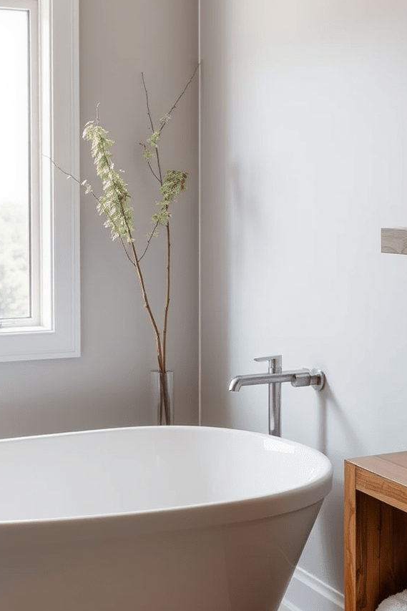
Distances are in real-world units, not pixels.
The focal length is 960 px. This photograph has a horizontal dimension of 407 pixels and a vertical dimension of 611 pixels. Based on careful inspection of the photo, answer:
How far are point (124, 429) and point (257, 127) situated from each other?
43.4 inches

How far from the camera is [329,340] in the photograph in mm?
2902

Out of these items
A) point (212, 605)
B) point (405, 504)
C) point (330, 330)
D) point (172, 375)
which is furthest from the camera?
point (172, 375)

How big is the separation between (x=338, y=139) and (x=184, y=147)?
0.93 m

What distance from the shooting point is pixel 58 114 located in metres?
3.35

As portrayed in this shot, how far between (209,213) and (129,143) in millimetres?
392

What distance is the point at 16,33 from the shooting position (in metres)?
3.42

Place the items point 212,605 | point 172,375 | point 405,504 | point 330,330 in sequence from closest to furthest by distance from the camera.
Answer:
point 405,504 < point 212,605 < point 330,330 < point 172,375

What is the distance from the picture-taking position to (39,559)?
2.14 metres

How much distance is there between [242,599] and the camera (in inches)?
95.0

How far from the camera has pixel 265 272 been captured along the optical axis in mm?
3227

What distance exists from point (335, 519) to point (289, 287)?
0.73 metres

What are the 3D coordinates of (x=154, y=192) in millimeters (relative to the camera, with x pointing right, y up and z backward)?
(-183, 418, -3542)

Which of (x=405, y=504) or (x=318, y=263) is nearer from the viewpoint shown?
(x=405, y=504)

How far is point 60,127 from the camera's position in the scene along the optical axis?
3353 mm

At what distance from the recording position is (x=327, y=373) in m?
2.92

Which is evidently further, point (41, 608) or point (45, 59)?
point (45, 59)

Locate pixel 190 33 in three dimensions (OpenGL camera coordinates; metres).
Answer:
(-0.05, 1.02, -3.57)

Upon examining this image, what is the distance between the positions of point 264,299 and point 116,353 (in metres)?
0.63

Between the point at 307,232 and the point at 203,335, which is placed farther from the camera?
the point at 203,335

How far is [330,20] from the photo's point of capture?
9.21 ft

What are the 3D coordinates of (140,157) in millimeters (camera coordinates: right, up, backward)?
(-231, 546, -3509)

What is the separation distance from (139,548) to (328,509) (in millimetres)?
893
